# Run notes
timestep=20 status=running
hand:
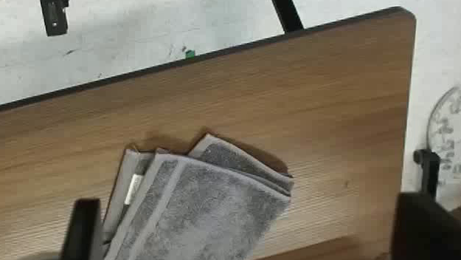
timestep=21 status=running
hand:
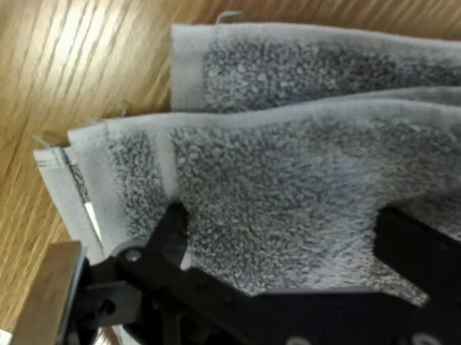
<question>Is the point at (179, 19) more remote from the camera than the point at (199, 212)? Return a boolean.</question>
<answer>False</answer>
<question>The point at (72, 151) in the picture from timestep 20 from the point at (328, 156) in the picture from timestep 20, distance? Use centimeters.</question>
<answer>28.6 cm</answer>
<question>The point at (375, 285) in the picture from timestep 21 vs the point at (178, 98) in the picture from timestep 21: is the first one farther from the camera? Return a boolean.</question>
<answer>True</answer>
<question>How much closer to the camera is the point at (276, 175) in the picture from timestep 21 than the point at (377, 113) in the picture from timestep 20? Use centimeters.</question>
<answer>47.4 cm</answer>
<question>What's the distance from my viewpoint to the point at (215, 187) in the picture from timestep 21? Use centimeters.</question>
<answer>14.7 cm</answer>
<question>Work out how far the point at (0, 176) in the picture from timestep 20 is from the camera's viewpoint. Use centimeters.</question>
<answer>52.9 cm</answer>
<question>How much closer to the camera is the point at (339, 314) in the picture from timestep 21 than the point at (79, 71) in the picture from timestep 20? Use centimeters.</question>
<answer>110.7 cm</answer>
